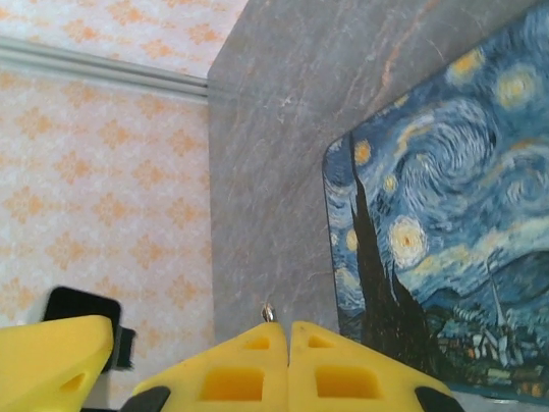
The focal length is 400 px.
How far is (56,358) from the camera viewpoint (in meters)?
0.118

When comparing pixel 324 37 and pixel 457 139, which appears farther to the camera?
pixel 324 37

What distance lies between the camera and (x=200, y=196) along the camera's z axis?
0.769 metres

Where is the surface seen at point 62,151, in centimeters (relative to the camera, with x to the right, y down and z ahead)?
(-35.9, -9.3, 68.3)

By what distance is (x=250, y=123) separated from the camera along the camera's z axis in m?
0.550

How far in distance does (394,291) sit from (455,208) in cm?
5.0

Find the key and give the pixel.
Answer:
(267,311)

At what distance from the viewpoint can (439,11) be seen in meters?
0.258

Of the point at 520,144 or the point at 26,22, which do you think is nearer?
the point at 520,144

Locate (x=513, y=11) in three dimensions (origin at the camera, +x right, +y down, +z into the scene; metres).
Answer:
(0.134, -0.108, 0.211)

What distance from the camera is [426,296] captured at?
0.166 meters

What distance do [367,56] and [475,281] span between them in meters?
0.238

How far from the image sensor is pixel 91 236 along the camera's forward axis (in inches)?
26.36

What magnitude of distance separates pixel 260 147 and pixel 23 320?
43.4 cm

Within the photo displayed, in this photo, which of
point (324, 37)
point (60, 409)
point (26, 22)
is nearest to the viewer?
point (60, 409)

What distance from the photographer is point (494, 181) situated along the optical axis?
0.140m

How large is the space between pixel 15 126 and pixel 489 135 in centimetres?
73.0

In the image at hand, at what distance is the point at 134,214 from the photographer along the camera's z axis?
70.9cm
